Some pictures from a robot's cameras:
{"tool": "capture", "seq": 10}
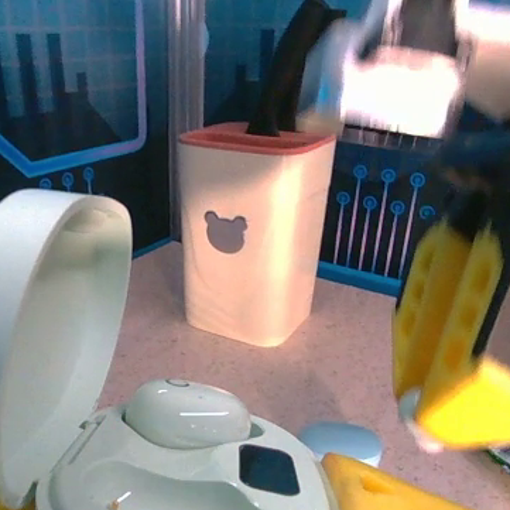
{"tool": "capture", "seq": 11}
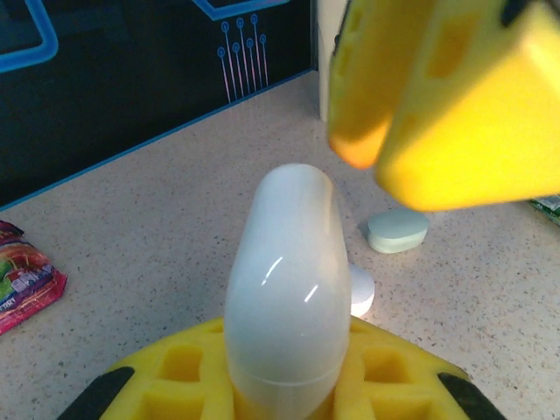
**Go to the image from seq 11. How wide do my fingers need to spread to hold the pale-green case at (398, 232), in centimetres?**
Roughly 5.4cm

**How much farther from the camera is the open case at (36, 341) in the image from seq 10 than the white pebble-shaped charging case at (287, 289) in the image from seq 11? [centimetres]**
2.8cm

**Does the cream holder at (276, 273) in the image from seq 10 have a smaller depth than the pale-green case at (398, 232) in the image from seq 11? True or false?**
False

